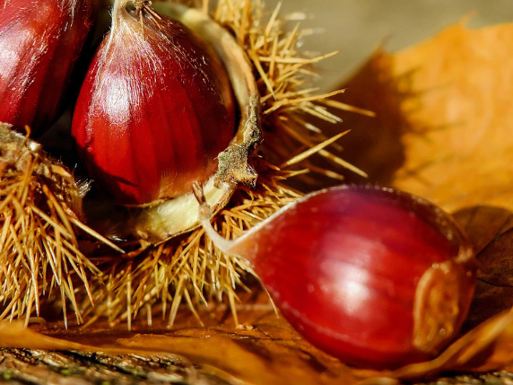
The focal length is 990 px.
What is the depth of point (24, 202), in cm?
12.9
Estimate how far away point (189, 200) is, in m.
0.14
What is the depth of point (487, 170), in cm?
15.5
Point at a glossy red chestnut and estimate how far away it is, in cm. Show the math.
Position in the image: (363, 272)
Edge pixels: (204, 227), (469, 302)
Size in the image = √((469 − 204)² + (302 − 227)²) = 275 px
True size ≈ 3.3 cm
Distance = focal length × true size / size in the image = 990 × 3.3 / 275 = 11.9 cm
